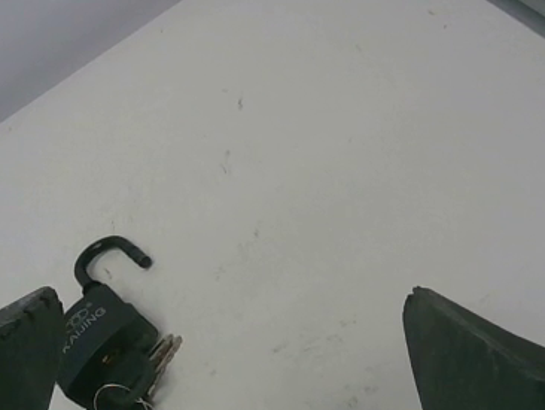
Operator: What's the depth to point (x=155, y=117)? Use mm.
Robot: Its depth is about 458 millimeters.
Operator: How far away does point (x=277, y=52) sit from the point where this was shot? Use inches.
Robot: Roughly 17.3 inches.
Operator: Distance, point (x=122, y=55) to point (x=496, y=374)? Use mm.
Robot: I get 516 millimeters.
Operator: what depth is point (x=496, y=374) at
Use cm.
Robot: Roughly 9.9 centimeters from the viewpoint.
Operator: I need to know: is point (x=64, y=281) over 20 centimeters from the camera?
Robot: yep
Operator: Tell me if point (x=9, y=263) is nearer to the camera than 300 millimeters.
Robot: nope
